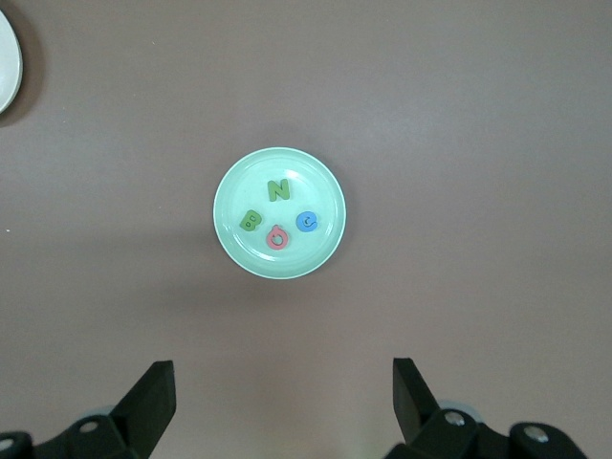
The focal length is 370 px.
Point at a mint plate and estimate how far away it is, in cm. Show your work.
Position in the image: (230, 240)
Opposite edges: (232, 166), (327, 260)
Apparent span = √((327 - 232)² + (260 - 166)²) = 134 px
Real span ≈ 19.9 cm
Depth = focal length × real span / apparent span = 370 × 19.9 / 134 = 54.9 cm
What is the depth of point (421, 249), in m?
0.580
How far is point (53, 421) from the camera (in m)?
0.642
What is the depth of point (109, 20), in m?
0.540
